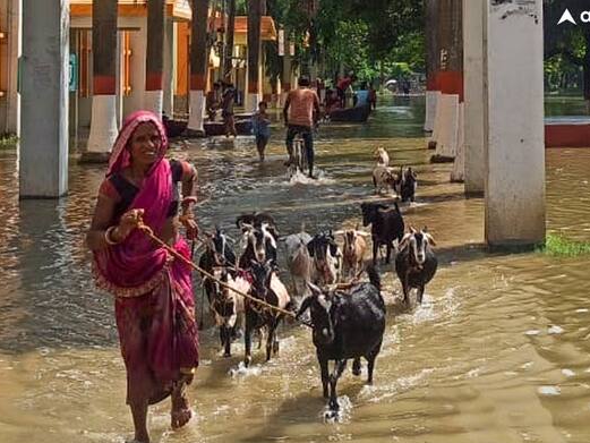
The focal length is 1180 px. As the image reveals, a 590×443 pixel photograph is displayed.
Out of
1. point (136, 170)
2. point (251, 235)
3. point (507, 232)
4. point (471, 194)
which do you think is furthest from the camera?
point (471, 194)

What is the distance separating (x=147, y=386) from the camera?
19.2 feet

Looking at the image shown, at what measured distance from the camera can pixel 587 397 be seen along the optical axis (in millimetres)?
6622

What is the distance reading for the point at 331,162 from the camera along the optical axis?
80.2 ft

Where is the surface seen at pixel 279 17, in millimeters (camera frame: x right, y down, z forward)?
(-842, -10850, 62747)

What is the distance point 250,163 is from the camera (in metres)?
23.9

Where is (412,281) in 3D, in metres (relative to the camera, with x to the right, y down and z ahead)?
(0.93, 0.47, 9.25)

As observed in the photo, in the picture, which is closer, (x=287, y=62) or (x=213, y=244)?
(x=213, y=244)

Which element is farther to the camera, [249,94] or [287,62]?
[287,62]

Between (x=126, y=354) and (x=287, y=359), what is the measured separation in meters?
2.09

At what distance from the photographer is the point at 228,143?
101 feet

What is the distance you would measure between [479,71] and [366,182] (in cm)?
353

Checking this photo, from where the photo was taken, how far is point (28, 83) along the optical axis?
17.0 meters

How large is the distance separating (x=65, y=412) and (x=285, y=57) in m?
57.4

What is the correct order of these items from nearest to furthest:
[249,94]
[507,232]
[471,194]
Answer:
[507,232], [471,194], [249,94]

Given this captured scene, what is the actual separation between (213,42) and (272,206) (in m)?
31.9

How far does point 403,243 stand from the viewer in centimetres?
933

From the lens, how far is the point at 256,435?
6114 mm

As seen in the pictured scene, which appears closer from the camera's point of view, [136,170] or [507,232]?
[136,170]

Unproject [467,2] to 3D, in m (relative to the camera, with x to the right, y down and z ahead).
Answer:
(2.46, -3.12, 16.78)

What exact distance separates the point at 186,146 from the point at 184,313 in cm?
2348

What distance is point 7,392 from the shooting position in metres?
7.00

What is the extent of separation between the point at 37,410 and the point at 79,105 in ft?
105
